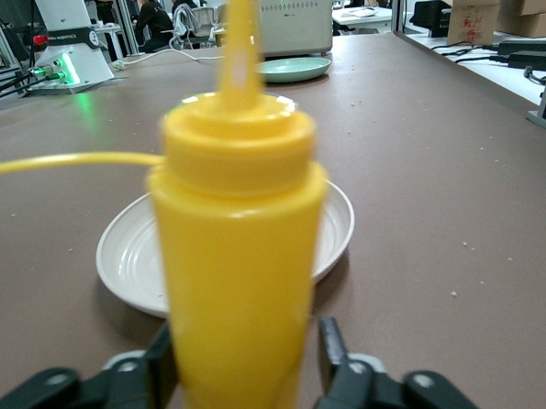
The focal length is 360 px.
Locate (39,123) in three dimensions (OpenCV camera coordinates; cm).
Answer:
(-46.6, -16.2, 70.9)

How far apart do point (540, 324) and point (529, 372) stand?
0.038 meters

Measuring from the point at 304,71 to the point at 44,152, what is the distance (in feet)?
1.749

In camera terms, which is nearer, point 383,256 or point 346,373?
point 346,373

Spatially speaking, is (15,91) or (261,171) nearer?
(261,171)

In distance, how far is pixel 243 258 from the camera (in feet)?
0.288

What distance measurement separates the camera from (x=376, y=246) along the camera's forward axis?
0.276 meters

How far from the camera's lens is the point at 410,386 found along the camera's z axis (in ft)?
0.359

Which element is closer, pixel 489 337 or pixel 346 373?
pixel 346 373

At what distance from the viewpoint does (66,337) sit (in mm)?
228

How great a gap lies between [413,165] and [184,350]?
1.138 feet

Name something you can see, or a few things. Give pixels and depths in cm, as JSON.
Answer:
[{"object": "yellow squeeze bottle", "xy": [236, 257], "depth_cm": 8.7}]

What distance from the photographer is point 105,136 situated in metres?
0.596

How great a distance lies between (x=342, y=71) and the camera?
0.876 metres

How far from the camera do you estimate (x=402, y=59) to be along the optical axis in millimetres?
950

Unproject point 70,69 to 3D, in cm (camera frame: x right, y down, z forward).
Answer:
(-55.2, -36.9, 96.8)

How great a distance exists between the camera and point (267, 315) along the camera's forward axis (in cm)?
10.0

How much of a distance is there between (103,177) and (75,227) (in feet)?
0.387
